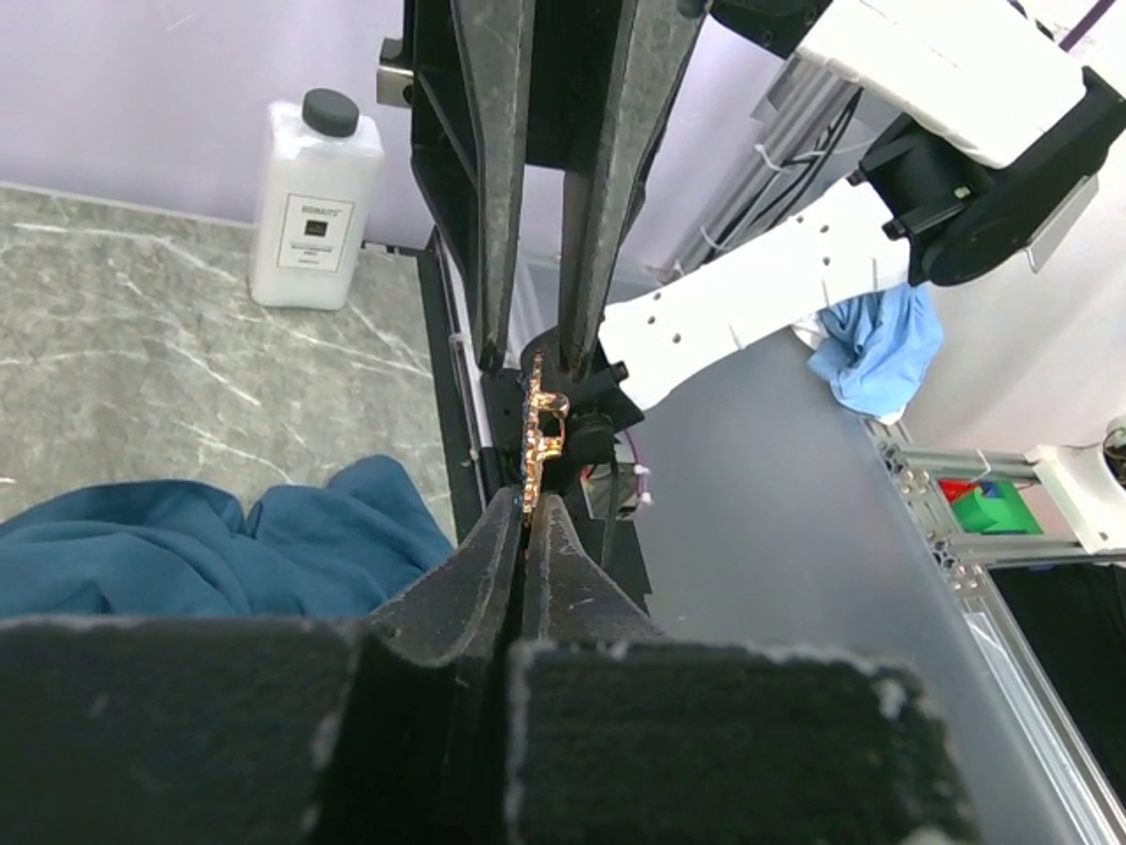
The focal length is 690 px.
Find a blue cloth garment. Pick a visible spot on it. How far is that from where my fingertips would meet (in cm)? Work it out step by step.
Where the fingertips would meet: at (533, 509), depth ≈ 14.9 cm
Blue cloth garment: at (877, 351), depth ≈ 79.1 cm
Ahead = object depth - fingertip depth = 79.1 - 14.9 = 64.2 cm
Right of the fingertips ≈ 37.1 cm
Down from the fingertips ≈ -10.5 cm
Distance = √(ahead² + right² + down²) = √(64.2² + 37.1² + (-10.5)²) = 74.9 cm
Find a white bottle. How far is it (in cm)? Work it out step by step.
Pixel: (322, 150)
Edge pixels: (261, 193), (369, 206)
Span in pixels = √((369 - 261)² + (206 - 193)²) = 109 px
Physical span ≈ 7.4 cm
Distance from the camera = focal length · physical span / span in pixels = 690 · 7.4 / 109 = 46.8 cm
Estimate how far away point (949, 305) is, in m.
1.384
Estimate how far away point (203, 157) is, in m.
0.580
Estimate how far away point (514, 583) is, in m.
0.097
